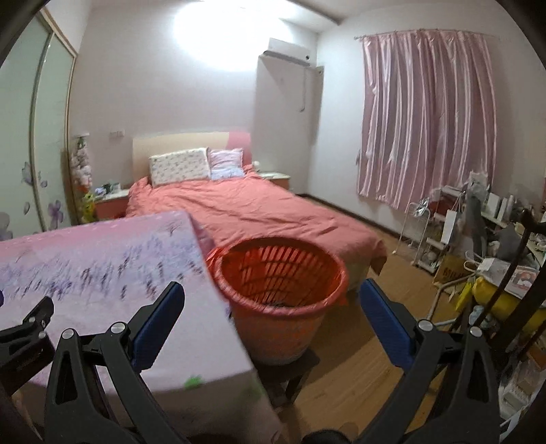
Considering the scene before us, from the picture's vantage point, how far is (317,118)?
2945mm

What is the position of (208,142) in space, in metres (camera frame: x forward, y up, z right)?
(2.258, 0.929, -0.757)

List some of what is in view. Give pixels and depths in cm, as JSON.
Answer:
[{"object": "coral cover", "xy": [246, 212], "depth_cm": 140.3}, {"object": "pink curtain", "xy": [427, 113], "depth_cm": 150.1}, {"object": "wooden floor", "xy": [358, 369], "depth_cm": 77.3}, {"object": "dark stool", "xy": [290, 369], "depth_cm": 42.6}, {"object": "basket", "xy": [280, 290], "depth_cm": 57.7}]

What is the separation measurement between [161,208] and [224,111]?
157.0 centimetres

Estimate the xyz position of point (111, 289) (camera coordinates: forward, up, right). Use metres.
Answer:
(0.278, -0.120, -0.289)

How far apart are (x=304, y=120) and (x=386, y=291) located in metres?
2.64

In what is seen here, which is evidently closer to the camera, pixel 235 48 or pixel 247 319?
pixel 247 319

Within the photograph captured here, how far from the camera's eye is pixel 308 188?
3403mm

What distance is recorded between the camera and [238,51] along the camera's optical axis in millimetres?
2028

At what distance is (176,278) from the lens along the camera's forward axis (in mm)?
339

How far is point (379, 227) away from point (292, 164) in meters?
1.58

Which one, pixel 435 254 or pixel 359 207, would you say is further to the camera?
pixel 359 207

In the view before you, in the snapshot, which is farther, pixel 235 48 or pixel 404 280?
pixel 235 48

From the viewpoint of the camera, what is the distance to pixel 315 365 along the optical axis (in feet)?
1.46

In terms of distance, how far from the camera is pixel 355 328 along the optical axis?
3.368 ft

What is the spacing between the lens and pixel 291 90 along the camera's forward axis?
2637 mm

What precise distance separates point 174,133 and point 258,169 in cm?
123.9

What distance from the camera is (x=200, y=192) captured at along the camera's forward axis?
1.82 m
